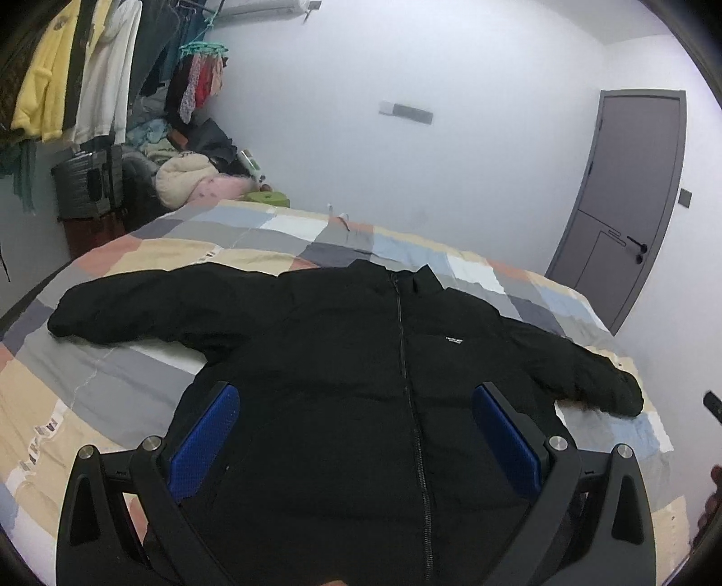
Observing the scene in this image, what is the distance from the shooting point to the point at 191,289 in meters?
0.397

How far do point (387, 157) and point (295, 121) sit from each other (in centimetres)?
68.3

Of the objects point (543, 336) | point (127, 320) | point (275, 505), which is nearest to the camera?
point (275, 505)

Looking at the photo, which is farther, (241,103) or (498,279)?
(241,103)

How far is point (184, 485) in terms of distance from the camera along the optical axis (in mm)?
59

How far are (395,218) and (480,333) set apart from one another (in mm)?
1491

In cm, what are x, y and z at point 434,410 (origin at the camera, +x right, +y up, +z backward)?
(10.6, -14.6, -34.3)

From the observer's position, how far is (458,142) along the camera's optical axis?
1.514 m

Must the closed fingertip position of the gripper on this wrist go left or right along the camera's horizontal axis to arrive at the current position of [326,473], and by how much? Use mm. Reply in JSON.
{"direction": "left", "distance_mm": 30}

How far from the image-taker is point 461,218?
5.873ft

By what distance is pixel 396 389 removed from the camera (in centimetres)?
37.2

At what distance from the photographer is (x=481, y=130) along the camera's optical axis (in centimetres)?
143.7

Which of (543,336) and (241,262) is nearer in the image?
(543,336)

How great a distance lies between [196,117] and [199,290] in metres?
1.981

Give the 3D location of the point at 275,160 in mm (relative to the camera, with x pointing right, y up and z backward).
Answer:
(-568, 1002, -1729)

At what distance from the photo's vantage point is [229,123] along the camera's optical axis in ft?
5.179

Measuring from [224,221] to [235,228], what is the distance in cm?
7.8

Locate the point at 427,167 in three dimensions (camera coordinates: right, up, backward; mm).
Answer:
(477, 889, -1644)

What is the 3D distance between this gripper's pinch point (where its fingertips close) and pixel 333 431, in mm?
204

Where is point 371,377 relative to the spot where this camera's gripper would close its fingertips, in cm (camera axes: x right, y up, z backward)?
(2.3, -7.2, -25.2)

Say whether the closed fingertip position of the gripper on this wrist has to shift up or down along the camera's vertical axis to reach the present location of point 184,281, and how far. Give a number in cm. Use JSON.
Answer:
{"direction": "up", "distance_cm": 6.9}

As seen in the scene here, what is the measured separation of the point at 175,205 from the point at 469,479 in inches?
75.31

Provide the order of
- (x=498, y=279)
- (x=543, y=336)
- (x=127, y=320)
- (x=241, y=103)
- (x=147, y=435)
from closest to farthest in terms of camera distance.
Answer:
1. (x=147, y=435)
2. (x=127, y=320)
3. (x=543, y=336)
4. (x=498, y=279)
5. (x=241, y=103)

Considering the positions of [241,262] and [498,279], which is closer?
[241,262]

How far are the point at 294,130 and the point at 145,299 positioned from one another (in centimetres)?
170.9

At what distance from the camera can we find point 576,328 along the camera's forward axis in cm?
67.3

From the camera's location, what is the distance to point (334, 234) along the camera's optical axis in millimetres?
872
